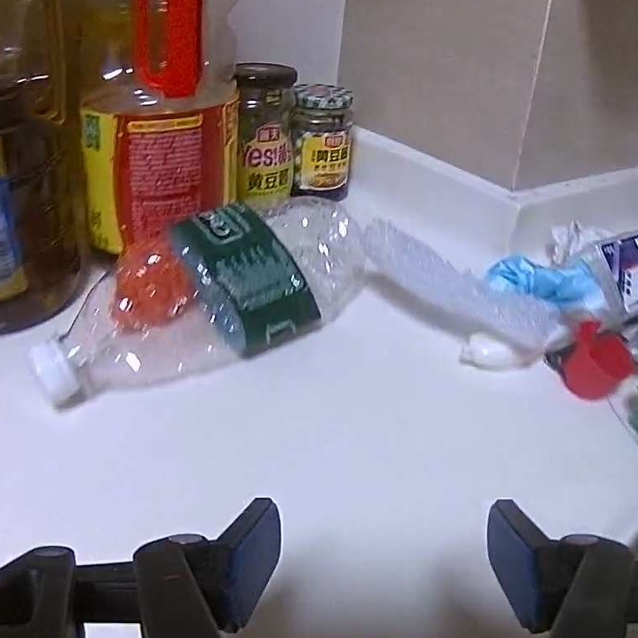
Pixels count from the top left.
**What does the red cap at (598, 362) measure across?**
43 mm

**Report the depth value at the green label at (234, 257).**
352 mm

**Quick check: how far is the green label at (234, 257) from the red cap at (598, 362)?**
222 mm

